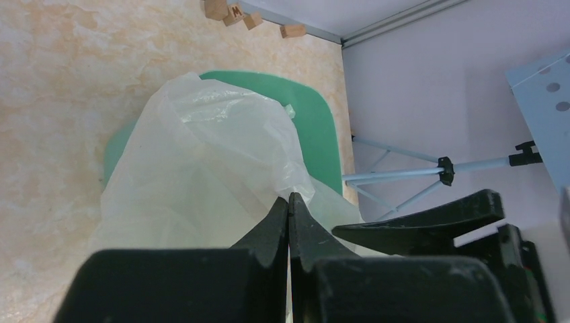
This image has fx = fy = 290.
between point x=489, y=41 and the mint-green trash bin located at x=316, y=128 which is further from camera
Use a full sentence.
Between point x=489, y=41 and the mint-green trash bin located at x=316, y=128, the more distant from the lens is point x=489, y=41.
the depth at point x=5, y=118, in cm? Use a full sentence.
Point x=5, y=118 lies at roughly 33.5 cm from the camera.
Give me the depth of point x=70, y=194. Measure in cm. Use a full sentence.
Measured from the camera, point x=70, y=194 is 37.4 cm away.
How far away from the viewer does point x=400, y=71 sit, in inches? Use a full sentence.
From where the picture was taken, point x=400, y=71 is about 31.8 in away.
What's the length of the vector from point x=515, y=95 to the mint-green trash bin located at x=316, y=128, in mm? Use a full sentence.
Between point x=515, y=95 and the mint-green trash bin located at x=316, y=128, the distance is 485 mm.
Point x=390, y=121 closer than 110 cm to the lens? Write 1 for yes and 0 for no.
1
